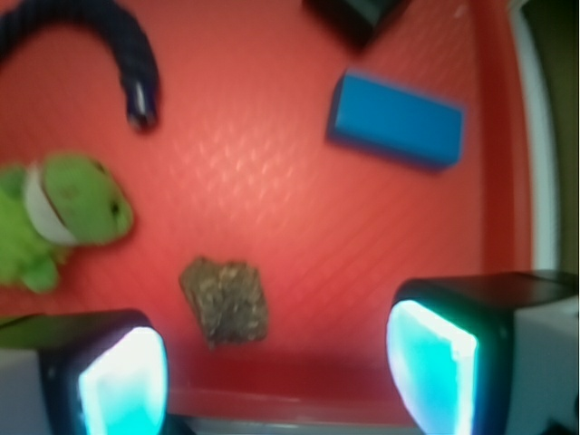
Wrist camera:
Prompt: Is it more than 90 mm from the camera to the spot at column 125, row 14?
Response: yes

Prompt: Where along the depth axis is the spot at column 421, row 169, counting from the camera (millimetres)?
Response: The range from the camera to the spot at column 421, row 169 is 137 mm.

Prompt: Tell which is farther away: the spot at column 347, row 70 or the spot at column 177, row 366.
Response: Of the spot at column 347, row 70 and the spot at column 177, row 366, the one sitting further away is the spot at column 347, row 70.

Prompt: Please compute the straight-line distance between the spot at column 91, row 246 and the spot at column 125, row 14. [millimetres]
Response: The segment joining the spot at column 91, row 246 and the spot at column 125, row 14 has a length of 98 mm.

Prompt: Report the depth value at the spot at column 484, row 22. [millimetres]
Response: The camera sees the spot at column 484, row 22 at a depth of 144 mm.

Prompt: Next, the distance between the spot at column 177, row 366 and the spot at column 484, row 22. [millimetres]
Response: The 3D distance between the spot at column 177, row 366 and the spot at column 484, row 22 comes to 225 mm.

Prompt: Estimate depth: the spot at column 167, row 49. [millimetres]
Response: In this image, the depth of the spot at column 167, row 49 is roughly 130 mm.

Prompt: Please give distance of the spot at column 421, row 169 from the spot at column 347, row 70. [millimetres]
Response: The straight-line distance between the spot at column 421, row 169 and the spot at column 347, row 70 is 58 mm.

